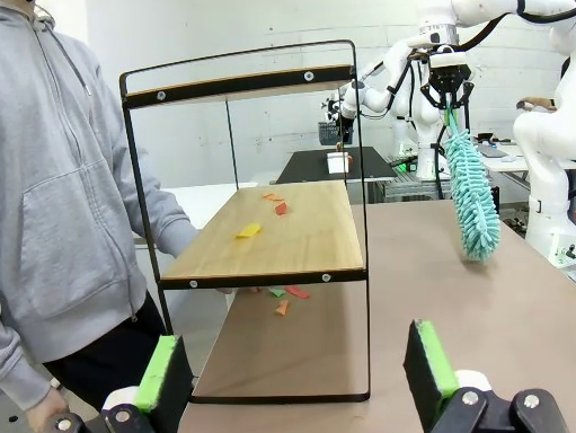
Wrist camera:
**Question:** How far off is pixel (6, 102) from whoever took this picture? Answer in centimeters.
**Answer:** roughly 40.3 centimeters

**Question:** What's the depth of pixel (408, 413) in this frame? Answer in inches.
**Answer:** roughly 15.1 inches

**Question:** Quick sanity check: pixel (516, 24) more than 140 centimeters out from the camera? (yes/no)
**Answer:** yes

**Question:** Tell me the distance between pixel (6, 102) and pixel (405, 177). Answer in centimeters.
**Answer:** roughly 198.2 centimeters

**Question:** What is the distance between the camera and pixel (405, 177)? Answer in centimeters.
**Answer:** roughly 212.7 centimeters

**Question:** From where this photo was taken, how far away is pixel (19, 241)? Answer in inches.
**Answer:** roughly 17.5 inches

